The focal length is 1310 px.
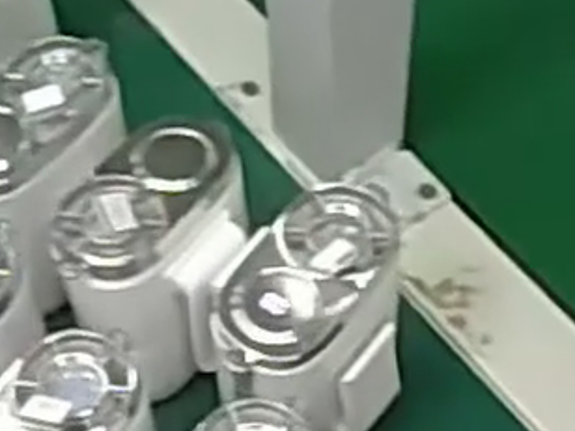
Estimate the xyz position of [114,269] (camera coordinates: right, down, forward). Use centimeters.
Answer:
(-5.3, 1.7, 39.9)

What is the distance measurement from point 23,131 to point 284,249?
0.316ft

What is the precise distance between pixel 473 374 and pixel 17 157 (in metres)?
0.175

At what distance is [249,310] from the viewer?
38.8 cm

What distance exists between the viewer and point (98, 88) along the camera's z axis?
44.2cm

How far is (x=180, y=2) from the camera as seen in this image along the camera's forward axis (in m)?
0.577

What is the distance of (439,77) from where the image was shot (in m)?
0.537

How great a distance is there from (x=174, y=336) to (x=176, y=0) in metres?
0.195

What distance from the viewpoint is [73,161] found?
0.437 metres

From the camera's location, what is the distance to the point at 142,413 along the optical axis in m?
0.378

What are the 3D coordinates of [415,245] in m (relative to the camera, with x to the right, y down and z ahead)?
(0.048, 0.012, 0.498)

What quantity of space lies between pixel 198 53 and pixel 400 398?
19.5 cm

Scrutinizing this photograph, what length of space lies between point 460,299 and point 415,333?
0.076ft

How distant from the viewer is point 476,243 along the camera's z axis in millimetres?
500

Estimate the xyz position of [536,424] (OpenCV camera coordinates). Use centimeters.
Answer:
(8.6, 7.2, 45.1)

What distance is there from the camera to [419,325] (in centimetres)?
47.4

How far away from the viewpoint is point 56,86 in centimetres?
42.7
